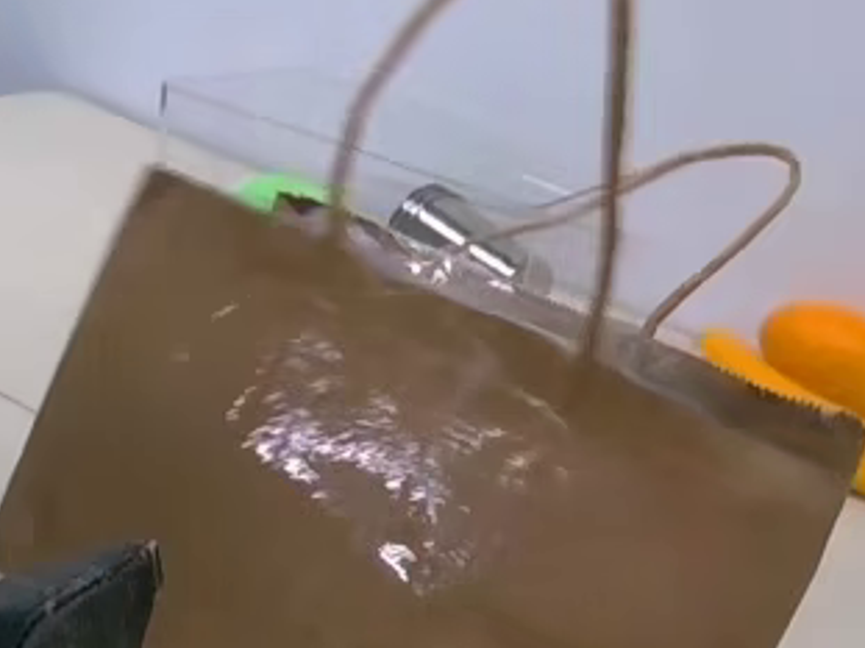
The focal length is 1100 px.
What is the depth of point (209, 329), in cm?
29.8
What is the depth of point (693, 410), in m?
0.261
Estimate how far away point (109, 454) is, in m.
0.303
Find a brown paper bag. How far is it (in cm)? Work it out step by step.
Location: (493, 568)
Edges: (170, 173), (824, 537)
Apparent size = √((824 − 170)² + (537 − 173)²) = 748 px
Real size ≈ 19.8 cm
Distance from the camera = focal length × real size / apparent size = 1100 × 19.8 / 748 = 29.1 cm
